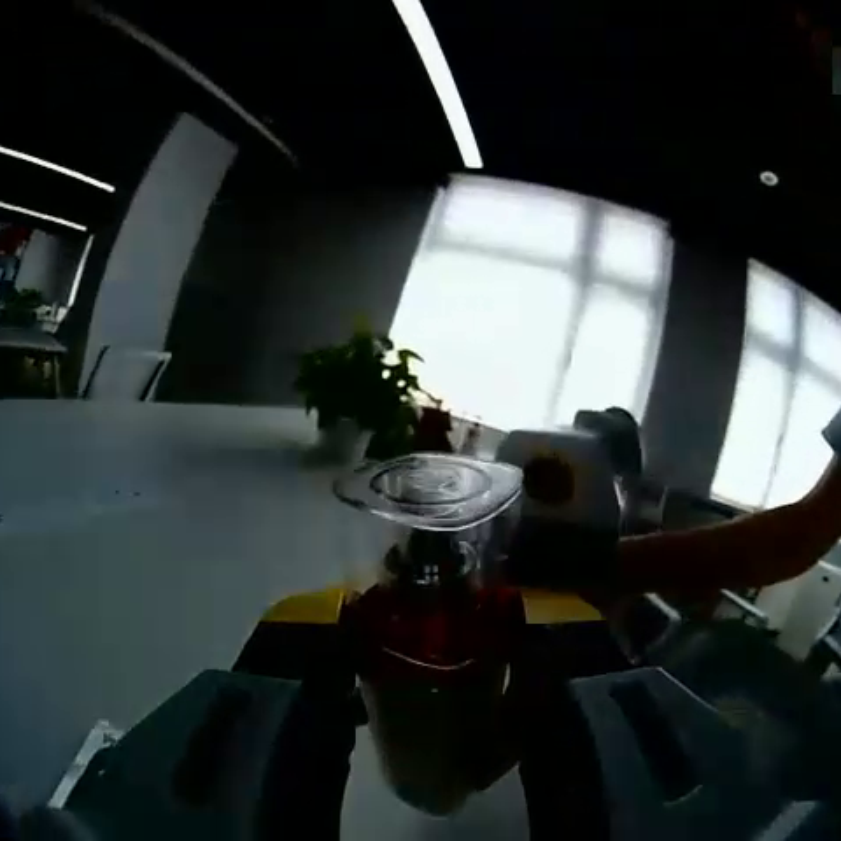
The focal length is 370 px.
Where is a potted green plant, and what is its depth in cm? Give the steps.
Position in the image: (360, 386)
Edge pixels: (318, 416), (415, 376)
Span in the image = sqrt((415 - 318)^2 + (416 - 376)^2) = 105 px
True span ≈ 27.5 cm
Distance = focal length * true span / span in the image = 370 * 27.5 / 105 = 96.9 cm
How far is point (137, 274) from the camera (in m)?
1.778
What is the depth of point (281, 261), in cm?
245.5
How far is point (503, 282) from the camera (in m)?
2.197
